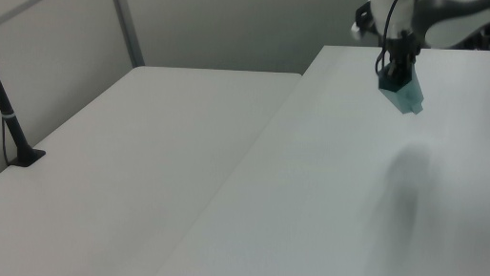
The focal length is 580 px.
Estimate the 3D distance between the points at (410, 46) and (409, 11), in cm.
9.8
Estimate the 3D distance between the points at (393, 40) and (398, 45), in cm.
1.5
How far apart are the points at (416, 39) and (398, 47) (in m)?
0.037
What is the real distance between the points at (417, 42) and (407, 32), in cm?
5.8
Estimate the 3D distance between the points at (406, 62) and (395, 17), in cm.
15.9
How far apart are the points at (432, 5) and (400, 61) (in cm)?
25.2
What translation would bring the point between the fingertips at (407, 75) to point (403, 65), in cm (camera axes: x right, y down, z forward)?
-2.1, -0.7, -6.6
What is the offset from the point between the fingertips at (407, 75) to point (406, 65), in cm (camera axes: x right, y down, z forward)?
-1.6, -0.6, -7.2
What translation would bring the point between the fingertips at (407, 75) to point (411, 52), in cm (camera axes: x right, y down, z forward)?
-0.7, -3.2, -7.6
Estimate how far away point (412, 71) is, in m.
1.245
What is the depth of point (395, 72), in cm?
116.4
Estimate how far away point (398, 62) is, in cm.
116.3
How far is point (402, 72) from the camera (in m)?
1.205
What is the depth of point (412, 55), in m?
1.196
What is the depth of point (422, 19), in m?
0.931
